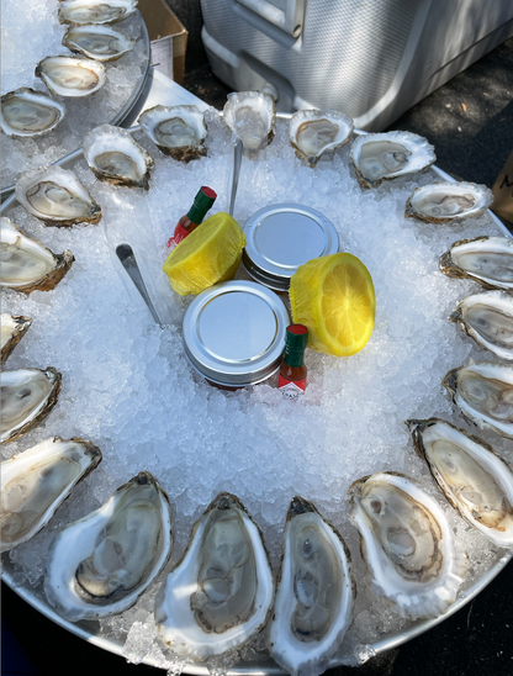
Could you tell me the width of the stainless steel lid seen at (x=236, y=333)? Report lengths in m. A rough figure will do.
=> That'd be about 0.07 meters.
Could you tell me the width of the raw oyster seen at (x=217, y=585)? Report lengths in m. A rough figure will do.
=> That'd be about 0.06 meters.
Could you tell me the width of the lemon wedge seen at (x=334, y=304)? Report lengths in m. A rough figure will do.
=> That'd be about 0.06 meters.
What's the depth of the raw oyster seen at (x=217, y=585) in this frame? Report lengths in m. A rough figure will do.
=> Somewhere near 0.40 meters.
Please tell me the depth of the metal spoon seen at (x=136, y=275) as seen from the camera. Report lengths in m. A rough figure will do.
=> Estimated at 0.46 meters.
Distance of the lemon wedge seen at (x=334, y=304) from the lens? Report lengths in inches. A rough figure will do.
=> I'd estimate 17 inches.
